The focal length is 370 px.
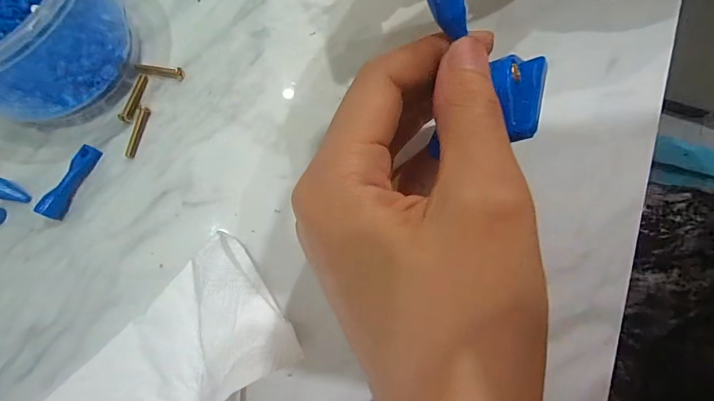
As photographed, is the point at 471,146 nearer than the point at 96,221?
Yes

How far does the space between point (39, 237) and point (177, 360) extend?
9.2cm

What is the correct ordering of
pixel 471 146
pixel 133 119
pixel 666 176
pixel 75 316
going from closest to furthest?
pixel 471 146 < pixel 75 316 < pixel 133 119 < pixel 666 176

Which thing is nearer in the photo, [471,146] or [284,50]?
[471,146]

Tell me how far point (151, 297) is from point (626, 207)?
0.215m

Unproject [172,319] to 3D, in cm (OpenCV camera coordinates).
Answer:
(-7.8, 5.1, 15.5)

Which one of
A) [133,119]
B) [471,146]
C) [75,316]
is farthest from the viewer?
[133,119]

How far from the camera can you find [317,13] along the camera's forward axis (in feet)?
0.651

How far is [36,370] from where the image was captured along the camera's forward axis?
15.5 cm

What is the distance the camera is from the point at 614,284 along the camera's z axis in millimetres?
155

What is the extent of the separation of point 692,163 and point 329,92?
520 millimetres

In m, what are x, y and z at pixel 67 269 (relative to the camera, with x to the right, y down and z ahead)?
(-0.132, 0.031, 0.167)

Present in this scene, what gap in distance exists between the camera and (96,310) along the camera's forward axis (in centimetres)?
16.1

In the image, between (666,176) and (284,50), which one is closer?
(284,50)

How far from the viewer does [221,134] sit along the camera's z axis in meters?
0.182

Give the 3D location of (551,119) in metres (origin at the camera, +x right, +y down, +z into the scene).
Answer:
(0.093, -0.038, 0.175)

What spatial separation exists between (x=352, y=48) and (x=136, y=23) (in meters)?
0.120

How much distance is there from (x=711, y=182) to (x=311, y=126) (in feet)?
1.766

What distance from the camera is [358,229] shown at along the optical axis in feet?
0.287

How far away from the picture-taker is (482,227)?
3.03 inches

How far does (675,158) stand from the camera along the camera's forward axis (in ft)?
1.535

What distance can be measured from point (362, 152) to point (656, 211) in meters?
0.351

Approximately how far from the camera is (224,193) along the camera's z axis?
0.174 metres
